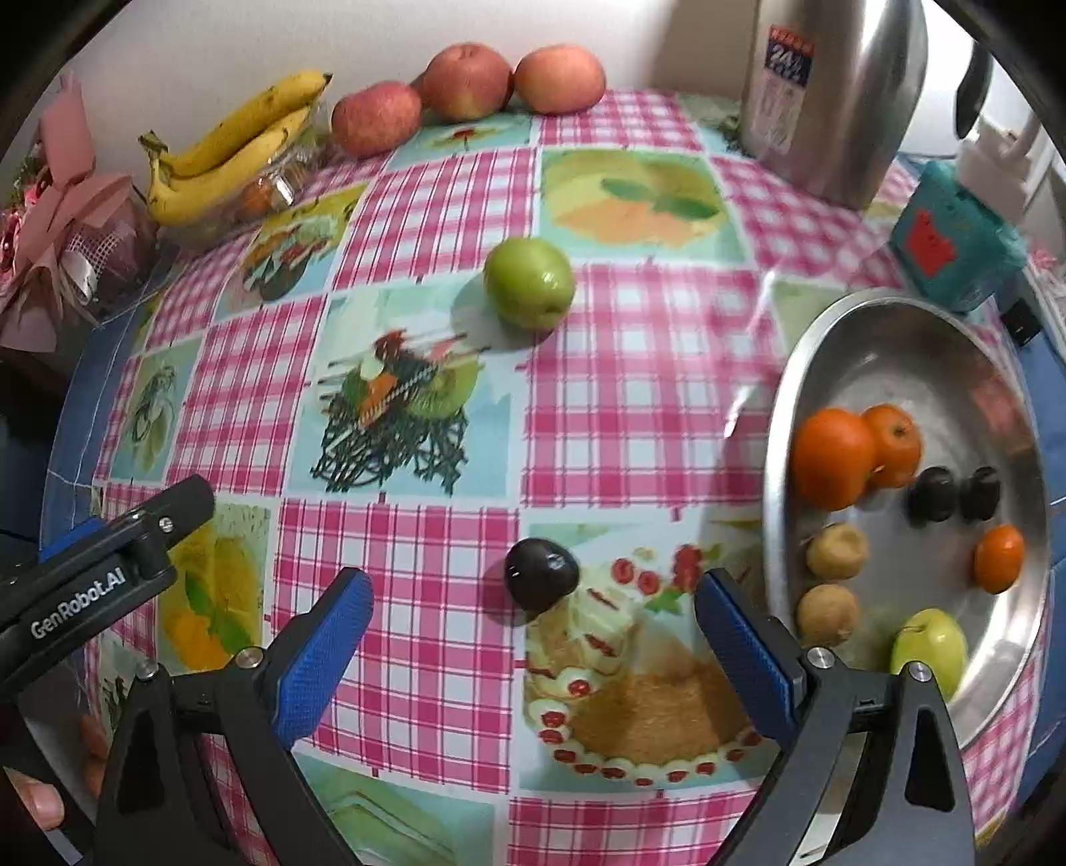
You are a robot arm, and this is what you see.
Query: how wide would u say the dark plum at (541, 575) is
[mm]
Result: ~26 mm
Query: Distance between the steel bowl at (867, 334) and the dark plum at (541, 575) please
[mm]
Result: ~186 mm
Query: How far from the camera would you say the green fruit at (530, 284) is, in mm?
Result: ~154 mm
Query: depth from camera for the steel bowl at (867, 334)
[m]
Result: ~0.140 m
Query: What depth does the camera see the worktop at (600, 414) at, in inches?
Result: ~6.6 in
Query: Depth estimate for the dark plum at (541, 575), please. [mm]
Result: ~135 mm
